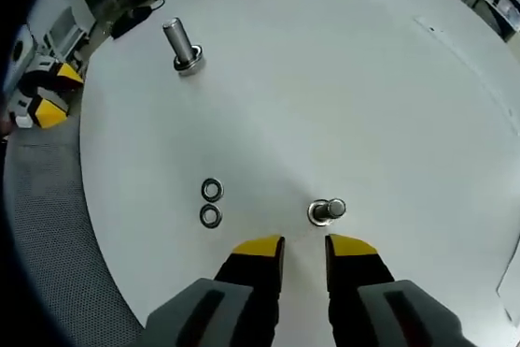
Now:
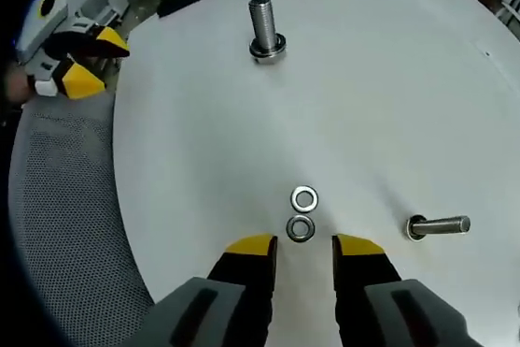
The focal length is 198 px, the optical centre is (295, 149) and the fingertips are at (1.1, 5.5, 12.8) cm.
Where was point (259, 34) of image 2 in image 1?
[176, 49]
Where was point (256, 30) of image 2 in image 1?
[174, 46]
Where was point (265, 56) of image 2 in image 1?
[186, 68]
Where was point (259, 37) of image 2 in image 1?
[177, 52]
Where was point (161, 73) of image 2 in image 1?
[112, 94]
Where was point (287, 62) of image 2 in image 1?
[207, 69]
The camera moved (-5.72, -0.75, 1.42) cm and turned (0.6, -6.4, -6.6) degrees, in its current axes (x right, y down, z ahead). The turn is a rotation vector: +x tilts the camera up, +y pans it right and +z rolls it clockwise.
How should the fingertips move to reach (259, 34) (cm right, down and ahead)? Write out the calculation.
Same point in image 1: (176, 49)
Lens distortion: too large to triangulate
Depth ≈ 15.6 cm
Right of the camera ≈ -3.3 cm
Down from the camera ≈ -10.6 cm
From the fingertips = (right, down, depth) - fingertips = (-3.3, -10.6, 15.6) - (1.1, 5.5, 12.8) = (-4.4, -16.1, 2.8) cm
Between the fingers? no
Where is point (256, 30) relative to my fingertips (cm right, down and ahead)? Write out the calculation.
Same point in image 1: (174, 46)
Lens distortion: too large to triangulate
Depth ≈ 15.3 cm
Right of the camera ≈ -3.6 cm
Down from the camera ≈ -10.8 cm
From the fingertips = (right, down, depth) - fingertips = (-3.6, -10.8, 15.3) - (1.1, 5.5, 12.8) = (-4.7, -16.3, 2.5) cm
Between the fingers? no
